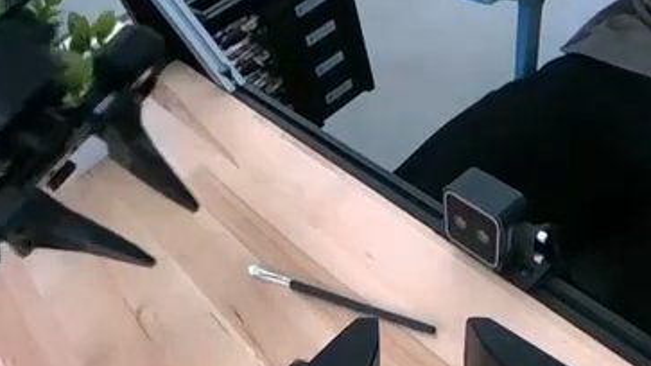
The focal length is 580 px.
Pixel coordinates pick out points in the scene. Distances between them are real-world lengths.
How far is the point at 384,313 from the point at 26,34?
239mm

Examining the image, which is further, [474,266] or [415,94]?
[415,94]

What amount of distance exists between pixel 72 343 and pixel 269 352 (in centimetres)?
14.8

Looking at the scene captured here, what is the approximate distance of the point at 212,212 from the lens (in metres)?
0.460

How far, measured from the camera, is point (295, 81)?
0.740m

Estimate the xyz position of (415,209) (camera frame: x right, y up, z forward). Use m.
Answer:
(0.063, -0.019, 0.405)

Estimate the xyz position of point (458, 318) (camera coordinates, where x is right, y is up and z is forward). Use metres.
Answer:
(0.079, -0.081, 0.337)

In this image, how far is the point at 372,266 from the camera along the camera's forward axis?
0.381 m

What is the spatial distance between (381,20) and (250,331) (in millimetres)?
1838

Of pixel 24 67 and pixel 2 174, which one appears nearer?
pixel 24 67

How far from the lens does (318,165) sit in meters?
0.465

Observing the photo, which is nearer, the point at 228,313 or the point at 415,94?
the point at 228,313

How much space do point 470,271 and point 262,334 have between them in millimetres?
138

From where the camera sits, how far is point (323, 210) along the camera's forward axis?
0.429m

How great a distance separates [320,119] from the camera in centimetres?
79.0

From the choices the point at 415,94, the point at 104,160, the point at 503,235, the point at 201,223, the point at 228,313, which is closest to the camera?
the point at 503,235

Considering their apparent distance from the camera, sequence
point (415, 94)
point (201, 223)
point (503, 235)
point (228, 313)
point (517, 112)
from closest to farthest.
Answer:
point (503, 235) → point (228, 313) → point (201, 223) → point (517, 112) → point (415, 94)

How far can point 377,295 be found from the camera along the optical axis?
36.5cm

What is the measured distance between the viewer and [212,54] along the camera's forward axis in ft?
1.895

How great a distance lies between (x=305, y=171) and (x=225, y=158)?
7.9 cm

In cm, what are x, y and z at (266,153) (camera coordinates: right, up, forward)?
(-4.8, 2.4, 49.3)

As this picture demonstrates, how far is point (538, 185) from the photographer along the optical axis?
59.6cm

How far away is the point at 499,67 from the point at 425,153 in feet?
3.891
